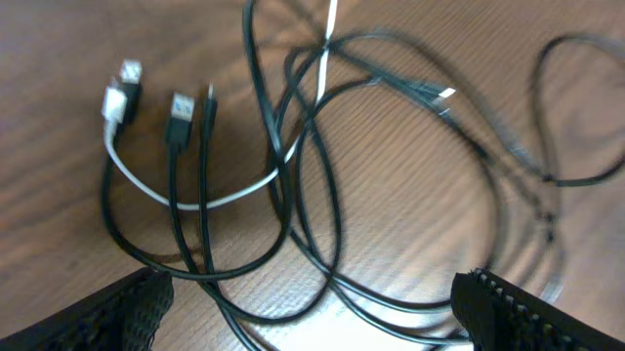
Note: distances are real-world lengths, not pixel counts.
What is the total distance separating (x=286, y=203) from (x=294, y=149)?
0.040m

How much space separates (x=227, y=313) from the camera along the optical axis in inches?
7.77

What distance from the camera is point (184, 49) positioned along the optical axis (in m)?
0.232

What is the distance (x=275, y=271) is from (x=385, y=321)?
8.3 cm

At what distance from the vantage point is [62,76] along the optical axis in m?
0.212

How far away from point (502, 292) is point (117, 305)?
0.097m

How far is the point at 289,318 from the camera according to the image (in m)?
0.205

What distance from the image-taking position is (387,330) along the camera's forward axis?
0.214m

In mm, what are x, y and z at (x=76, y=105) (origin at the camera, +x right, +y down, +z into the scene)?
(-159, -47, 210)

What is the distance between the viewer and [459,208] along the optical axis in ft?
0.806

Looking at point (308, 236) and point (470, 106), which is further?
point (470, 106)

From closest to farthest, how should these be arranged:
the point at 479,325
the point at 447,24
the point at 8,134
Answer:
the point at 479,325
the point at 8,134
the point at 447,24

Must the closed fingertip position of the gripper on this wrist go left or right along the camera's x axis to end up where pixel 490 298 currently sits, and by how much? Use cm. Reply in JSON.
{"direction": "right", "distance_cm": 4.9}

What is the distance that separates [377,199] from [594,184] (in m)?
0.202

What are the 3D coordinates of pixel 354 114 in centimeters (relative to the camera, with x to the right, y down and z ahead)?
(3.1, -4.8, 24.6)

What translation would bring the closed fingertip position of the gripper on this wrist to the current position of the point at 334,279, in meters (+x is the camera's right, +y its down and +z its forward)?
(0.014, 0.036, 0.119)

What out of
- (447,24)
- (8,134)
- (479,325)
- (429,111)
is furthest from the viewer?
(447,24)

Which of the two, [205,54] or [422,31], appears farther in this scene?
[422,31]

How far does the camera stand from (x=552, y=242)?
10.03 inches

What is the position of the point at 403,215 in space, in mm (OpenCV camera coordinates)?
(66, 29, 236)

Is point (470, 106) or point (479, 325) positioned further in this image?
point (470, 106)

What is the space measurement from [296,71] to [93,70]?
0.142 meters

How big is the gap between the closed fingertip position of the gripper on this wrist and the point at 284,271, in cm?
12.2

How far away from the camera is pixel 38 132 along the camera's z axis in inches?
7.96

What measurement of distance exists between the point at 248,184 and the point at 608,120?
1.092 feet

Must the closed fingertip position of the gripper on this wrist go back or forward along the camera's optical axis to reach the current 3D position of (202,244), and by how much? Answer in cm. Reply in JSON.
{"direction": "forward", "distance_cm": 10.7}

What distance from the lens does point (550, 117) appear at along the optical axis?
0.280 meters
